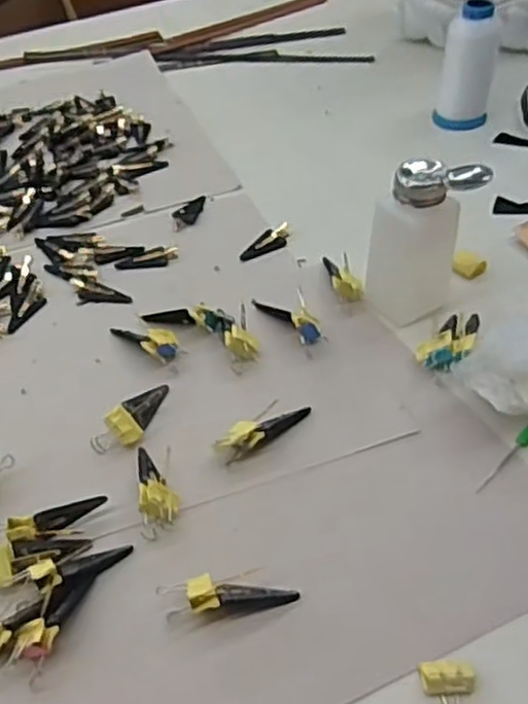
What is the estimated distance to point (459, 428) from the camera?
54.0cm

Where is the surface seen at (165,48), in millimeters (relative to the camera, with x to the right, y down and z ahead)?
(-141, -424, 1043)

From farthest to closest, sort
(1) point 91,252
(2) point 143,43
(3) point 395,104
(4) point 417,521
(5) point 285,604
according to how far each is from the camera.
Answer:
(2) point 143,43, (3) point 395,104, (1) point 91,252, (4) point 417,521, (5) point 285,604

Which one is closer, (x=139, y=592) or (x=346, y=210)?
(x=139, y=592)

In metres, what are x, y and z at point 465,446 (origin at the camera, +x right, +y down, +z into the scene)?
(0.145, 0.069, 0.527)

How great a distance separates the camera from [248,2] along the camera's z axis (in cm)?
116.2

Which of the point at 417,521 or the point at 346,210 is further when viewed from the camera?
the point at 346,210

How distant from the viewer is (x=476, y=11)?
79.9 centimetres

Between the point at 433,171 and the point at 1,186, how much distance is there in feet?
1.602

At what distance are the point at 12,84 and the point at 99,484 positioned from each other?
2.268ft

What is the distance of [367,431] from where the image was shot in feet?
1.760

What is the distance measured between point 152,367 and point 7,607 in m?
0.229

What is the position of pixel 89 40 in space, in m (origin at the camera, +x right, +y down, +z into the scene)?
(-0.255, -0.448, 1.067)

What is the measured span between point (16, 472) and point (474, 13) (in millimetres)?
659

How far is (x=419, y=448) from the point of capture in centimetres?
52.5

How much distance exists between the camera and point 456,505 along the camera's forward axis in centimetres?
48.7

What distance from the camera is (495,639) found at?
0.416 meters

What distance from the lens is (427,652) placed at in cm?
40.8

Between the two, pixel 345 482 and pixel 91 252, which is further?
pixel 91 252

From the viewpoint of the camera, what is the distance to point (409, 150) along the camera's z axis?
832mm

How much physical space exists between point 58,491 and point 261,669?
20.0cm

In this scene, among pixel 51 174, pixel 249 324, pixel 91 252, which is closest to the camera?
pixel 249 324

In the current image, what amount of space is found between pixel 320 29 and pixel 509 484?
819 millimetres
